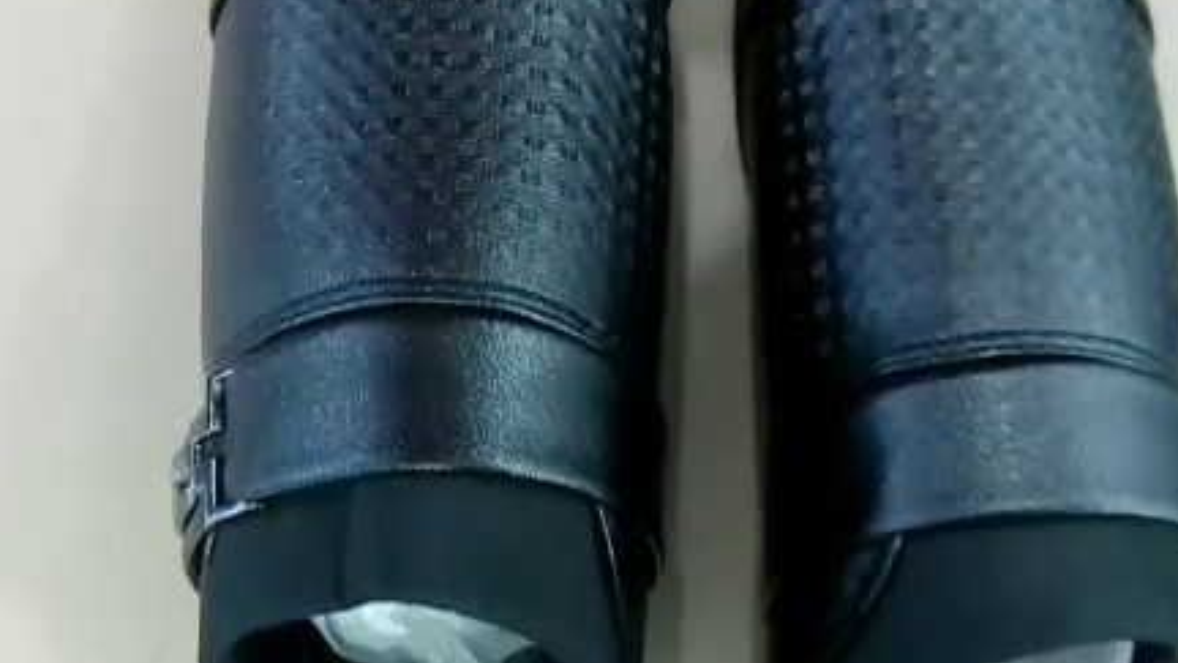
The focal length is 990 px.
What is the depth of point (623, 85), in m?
0.144
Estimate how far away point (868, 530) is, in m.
0.129
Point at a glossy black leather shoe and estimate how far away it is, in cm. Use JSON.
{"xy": [429, 432], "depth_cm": 12.2}
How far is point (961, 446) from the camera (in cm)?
12.3
